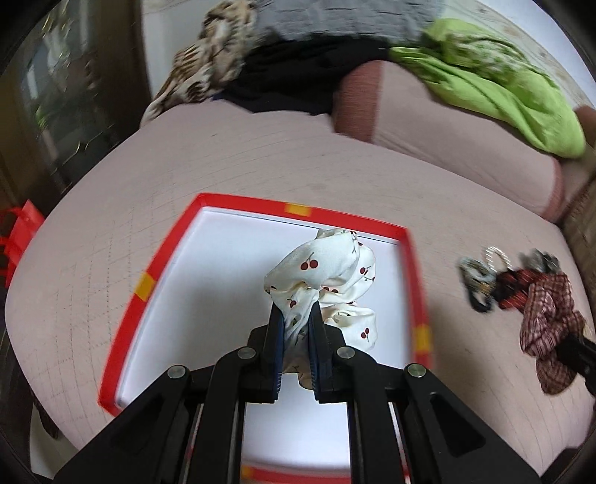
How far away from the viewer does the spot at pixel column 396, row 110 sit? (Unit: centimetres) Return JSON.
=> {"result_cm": 42.2}
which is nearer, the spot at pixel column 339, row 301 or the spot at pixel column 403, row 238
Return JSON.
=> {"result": "spot at pixel column 339, row 301"}
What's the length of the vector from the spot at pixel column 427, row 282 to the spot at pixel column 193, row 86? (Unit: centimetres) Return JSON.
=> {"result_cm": 72.6}
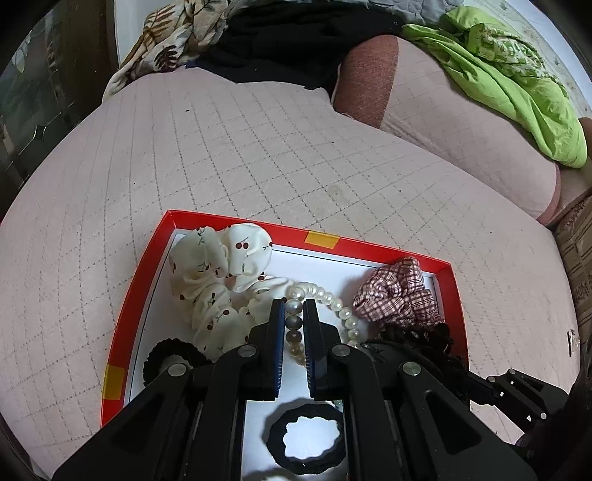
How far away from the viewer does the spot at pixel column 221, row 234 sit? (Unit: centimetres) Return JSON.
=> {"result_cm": 13.7}
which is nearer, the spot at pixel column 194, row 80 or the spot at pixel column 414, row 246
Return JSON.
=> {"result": "spot at pixel column 414, row 246"}
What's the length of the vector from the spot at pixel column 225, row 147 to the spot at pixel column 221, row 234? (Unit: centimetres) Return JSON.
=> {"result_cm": 17.1}
